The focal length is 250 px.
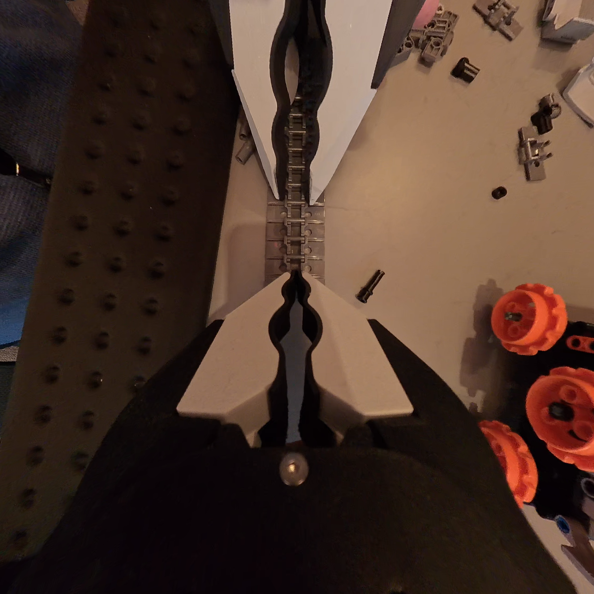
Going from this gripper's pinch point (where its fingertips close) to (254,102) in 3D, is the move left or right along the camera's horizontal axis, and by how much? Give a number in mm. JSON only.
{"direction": "left", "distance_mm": 21}

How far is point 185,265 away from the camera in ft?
0.474

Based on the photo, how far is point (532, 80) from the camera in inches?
7.02

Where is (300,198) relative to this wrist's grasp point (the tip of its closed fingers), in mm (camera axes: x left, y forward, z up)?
(-2, 13, 51)

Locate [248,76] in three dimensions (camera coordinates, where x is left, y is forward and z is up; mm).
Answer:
(23, 117, 104)

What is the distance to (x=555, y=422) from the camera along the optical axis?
11.2 cm

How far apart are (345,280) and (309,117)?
0.370 feet

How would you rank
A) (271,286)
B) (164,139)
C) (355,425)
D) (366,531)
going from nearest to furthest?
(366,531), (355,425), (271,286), (164,139)

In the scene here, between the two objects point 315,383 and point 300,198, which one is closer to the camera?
point 315,383

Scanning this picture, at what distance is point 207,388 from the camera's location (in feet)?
0.226

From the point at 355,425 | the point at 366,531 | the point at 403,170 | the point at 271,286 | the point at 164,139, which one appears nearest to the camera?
the point at 366,531

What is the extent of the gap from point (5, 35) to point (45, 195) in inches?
3.42

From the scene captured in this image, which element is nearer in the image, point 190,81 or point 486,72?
point 190,81

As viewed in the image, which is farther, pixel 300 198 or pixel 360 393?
pixel 300 198

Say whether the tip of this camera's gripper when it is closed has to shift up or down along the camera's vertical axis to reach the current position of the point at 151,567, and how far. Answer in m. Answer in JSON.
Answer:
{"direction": "down", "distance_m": 0.056}

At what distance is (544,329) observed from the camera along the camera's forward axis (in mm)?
126

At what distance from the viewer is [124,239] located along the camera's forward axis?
0.143 meters

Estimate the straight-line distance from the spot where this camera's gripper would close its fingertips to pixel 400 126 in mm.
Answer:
128

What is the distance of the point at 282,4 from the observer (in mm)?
100

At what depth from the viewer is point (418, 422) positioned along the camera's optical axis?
6.2 cm

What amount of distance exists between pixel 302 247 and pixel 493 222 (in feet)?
0.434

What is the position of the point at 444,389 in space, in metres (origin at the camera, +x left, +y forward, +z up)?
(-0.041, 0.070, -0.026)

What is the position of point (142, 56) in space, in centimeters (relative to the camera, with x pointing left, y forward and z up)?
(9.3, 15.1, 14.6)

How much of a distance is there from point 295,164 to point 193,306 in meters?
0.113

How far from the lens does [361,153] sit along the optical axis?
17.2 centimetres

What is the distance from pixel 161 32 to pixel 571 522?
345mm

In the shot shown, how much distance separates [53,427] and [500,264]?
285 mm
